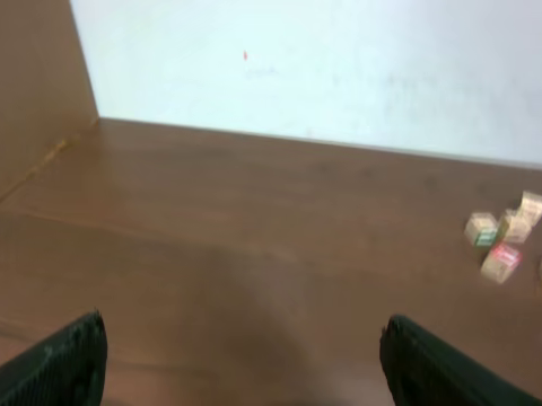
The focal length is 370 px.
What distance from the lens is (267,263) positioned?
0.511 metres

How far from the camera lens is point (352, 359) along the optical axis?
40.9cm

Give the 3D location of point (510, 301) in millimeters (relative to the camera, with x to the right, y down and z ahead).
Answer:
(302, 125, 482)

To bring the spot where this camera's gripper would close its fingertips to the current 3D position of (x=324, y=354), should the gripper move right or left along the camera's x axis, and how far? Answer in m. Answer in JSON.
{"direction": "right", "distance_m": 0.067}

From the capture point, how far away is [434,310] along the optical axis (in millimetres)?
465

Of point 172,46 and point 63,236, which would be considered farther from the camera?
point 172,46

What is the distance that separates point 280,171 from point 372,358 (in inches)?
14.61

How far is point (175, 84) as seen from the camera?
738mm

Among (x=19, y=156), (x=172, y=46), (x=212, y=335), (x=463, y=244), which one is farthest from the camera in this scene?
(x=172, y=46)

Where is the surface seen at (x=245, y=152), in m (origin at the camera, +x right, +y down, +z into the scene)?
(-0.052, -0.100, 0.733)

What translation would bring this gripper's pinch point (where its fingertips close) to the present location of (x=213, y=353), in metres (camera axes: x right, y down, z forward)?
(-0.056, 0.134, 0.308)

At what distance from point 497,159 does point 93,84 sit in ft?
2.763

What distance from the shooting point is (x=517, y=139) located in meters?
0.713

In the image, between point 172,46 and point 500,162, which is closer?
point 172,46

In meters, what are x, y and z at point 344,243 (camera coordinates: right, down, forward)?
(0.107, 0.059, 0.548)

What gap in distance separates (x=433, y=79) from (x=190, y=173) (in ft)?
1.526

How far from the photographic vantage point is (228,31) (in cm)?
66.1

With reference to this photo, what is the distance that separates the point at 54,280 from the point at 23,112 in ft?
1.070

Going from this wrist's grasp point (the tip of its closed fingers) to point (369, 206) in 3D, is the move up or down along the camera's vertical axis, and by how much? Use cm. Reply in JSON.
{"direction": "up", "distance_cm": 2.7}

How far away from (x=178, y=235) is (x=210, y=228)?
0.049 meters

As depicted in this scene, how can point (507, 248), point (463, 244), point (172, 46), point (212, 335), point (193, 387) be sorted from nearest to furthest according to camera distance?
point (193, 387) < point (212, 335) < point (507, 248) < point (463, 244) < point (172, 46)

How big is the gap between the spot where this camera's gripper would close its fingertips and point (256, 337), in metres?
0.349

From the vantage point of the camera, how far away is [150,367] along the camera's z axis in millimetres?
386

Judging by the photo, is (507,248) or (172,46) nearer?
(507,248)

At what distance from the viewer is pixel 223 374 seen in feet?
1.263

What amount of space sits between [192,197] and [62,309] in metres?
0.262

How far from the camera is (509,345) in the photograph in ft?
1.421
